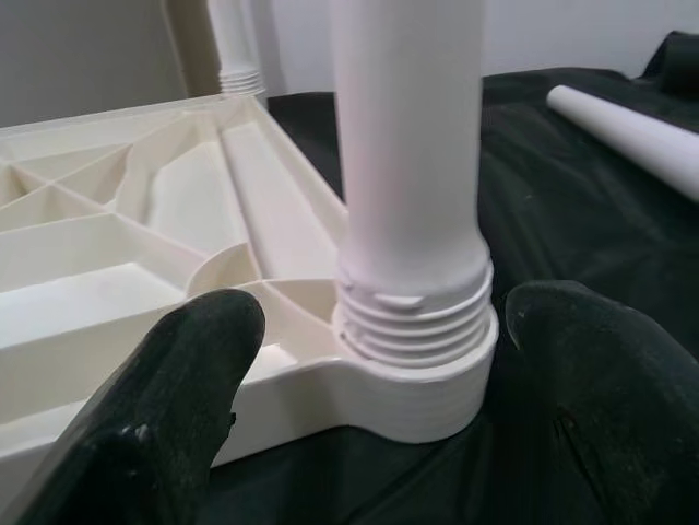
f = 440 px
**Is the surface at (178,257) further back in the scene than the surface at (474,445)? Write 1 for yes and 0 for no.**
1

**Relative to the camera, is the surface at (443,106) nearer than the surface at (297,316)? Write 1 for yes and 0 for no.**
1

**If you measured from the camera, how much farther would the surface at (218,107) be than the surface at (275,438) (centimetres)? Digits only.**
32.6

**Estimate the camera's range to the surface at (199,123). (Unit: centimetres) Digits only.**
45.6

